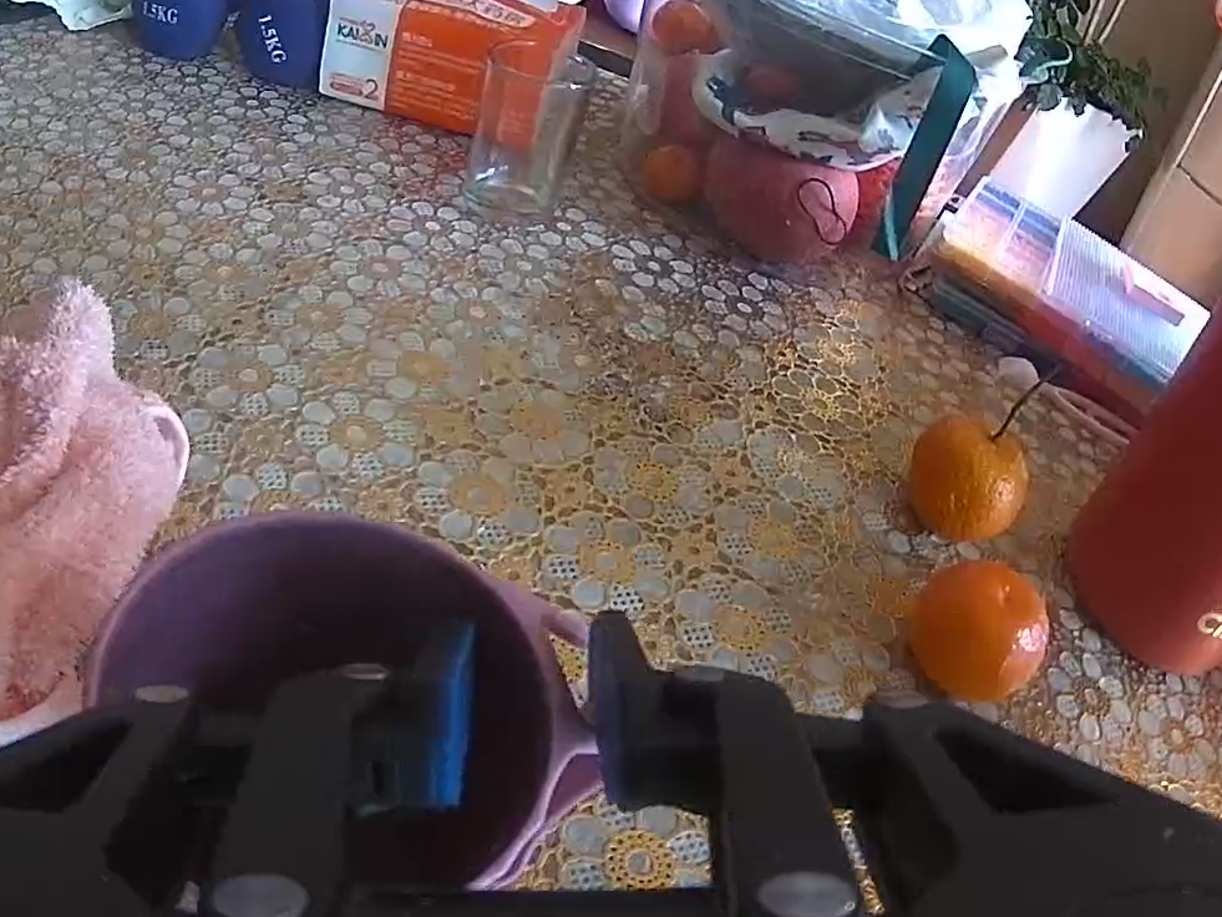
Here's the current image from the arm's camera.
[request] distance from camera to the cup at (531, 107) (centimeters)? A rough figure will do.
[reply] Around 42 centimeters.
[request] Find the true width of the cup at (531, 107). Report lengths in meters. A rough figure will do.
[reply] It's about 0.05 meters across.
